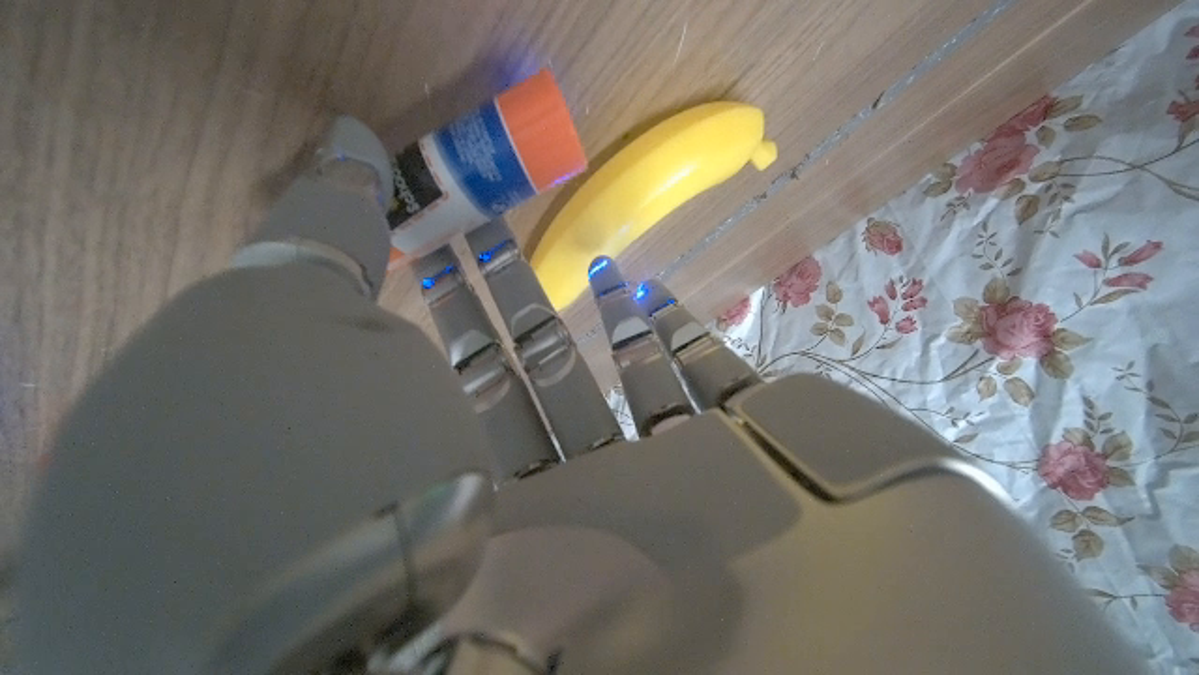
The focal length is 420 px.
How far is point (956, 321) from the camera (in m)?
0.43
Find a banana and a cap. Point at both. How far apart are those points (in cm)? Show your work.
Banana: at (701, 143), depth ~ 18.1 cm
Cap: at (547, 169), depth ~ 12.1 cm
Difference across the image ~ 6.9 cm
Depth difference = 18.1 - 12.1 = 6.0 cm
Straight-line distance = sqrt(difference across the image**2 + depth difference**2) = sqrt(6.9**2 + 6.0**2) = 9.1 cm
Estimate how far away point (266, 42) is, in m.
0.10
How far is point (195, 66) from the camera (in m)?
0.10
